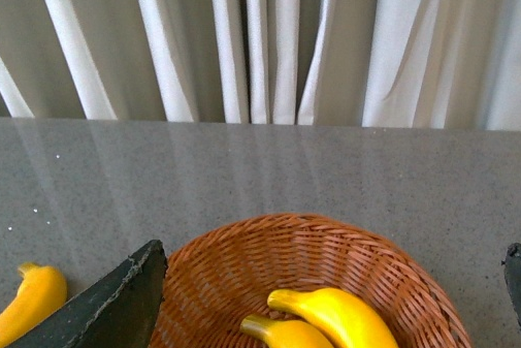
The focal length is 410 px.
Say how the jaws should travel, in their own frame, to arrive at the wicker basket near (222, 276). (Unit: cm) Roughly is fine. Just the number. Use signs: + is right and down and forward. Answer: -7, 18, 17
